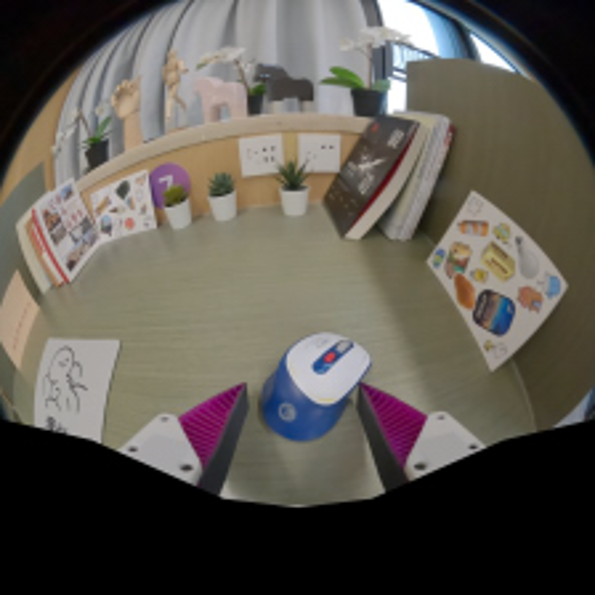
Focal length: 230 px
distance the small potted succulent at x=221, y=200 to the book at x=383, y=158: 12.1 inches
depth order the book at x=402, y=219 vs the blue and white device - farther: the book
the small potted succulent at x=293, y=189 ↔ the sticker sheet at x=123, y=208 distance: 16.4 inches
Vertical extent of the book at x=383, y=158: 8.2 inches
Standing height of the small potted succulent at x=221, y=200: 3.7 inches
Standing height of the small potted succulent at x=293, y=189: 4.0 inches
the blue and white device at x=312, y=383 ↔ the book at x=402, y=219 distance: 12.9 inches
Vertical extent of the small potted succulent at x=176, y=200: 3.4 inches
